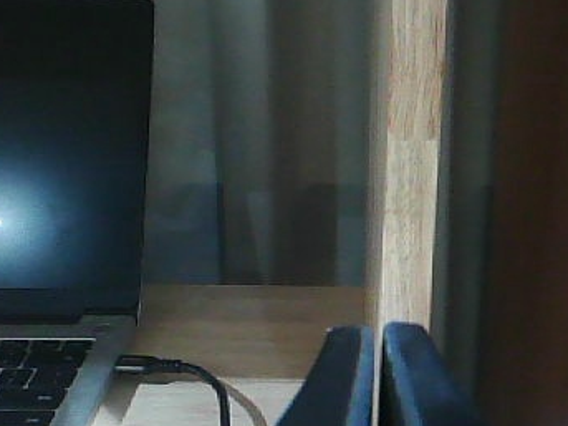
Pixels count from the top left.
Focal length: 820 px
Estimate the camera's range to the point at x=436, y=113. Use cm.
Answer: It's roughly 24.8 centimetres from the lens.
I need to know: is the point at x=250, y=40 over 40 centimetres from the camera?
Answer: yes
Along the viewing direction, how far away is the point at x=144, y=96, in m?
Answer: Somewhere near 0.571 metres.
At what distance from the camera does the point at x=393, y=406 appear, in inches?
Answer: Its depth is about 3.8 inches.
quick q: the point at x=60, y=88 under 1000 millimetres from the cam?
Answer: yes
